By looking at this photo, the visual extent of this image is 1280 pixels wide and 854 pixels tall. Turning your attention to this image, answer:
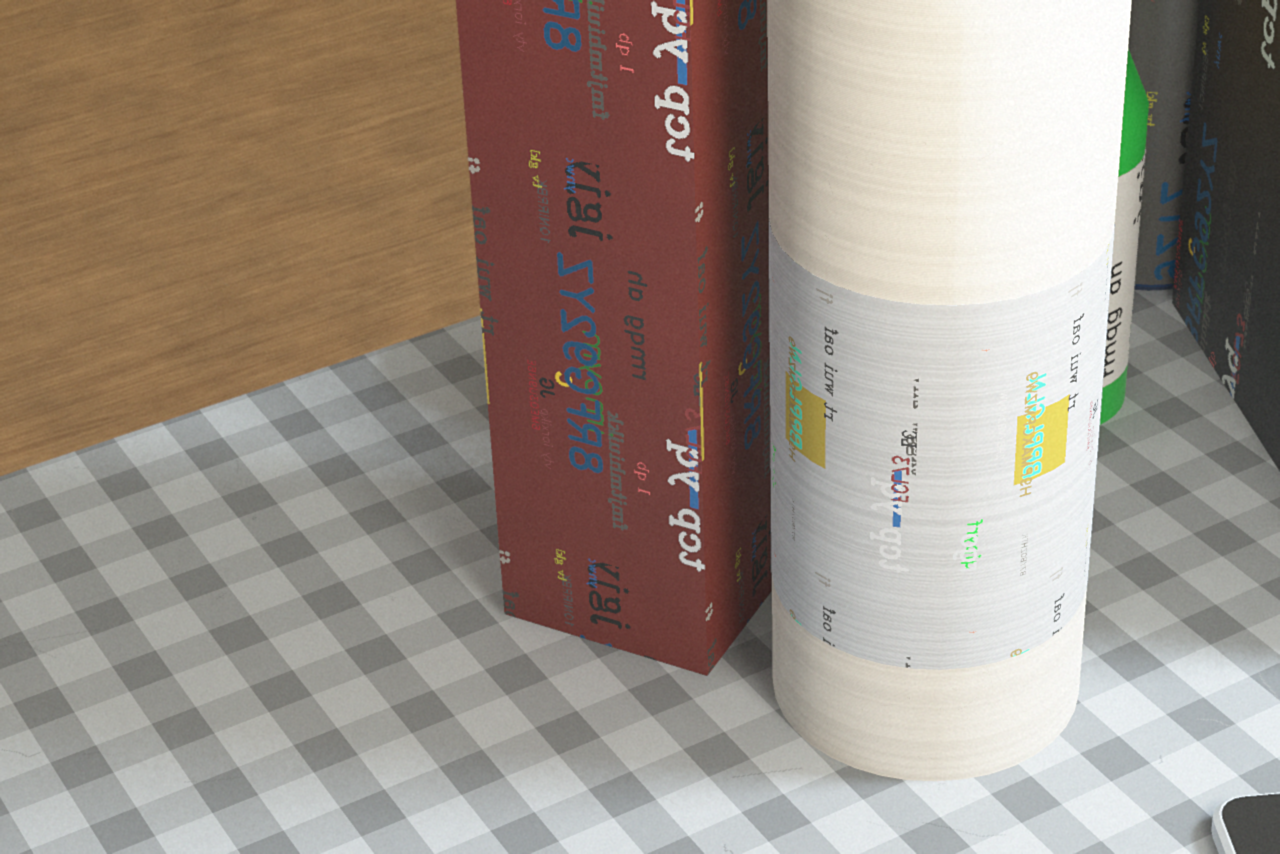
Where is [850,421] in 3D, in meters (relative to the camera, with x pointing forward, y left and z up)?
(0.689, -0.054, 0.001)

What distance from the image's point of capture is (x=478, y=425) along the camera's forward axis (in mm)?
898

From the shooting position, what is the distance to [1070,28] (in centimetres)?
62.6

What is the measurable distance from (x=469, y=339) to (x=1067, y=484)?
293mm

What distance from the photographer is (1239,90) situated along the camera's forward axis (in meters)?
0.853

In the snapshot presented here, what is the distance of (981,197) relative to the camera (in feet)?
2.110

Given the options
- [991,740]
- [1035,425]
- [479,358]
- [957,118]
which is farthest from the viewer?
[479,358]

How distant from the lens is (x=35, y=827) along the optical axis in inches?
29.32

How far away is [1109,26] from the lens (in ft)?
2.090

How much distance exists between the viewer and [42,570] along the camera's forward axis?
0.841 m

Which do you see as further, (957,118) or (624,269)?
(624,269)

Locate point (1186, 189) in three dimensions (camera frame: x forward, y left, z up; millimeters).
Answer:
(914, -184, 80)

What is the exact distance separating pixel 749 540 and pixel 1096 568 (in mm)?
112

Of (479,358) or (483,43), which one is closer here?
(483,43)

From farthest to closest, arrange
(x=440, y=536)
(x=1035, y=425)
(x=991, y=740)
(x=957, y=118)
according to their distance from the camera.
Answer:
1. (x=440, y=536)
2. (x=991, y=740)
3. (x=1035, y=425)
4. (x=957, y=118)

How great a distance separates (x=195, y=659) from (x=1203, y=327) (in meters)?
0.356

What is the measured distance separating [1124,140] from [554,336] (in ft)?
0.657

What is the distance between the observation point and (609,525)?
773 millimetres

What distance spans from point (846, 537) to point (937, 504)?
0.029 meters

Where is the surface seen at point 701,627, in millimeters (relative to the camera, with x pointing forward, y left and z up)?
(777, -18, -58)

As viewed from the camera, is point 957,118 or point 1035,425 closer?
point 957,118

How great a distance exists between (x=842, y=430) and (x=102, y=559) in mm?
270

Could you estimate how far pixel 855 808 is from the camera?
29.13 inches
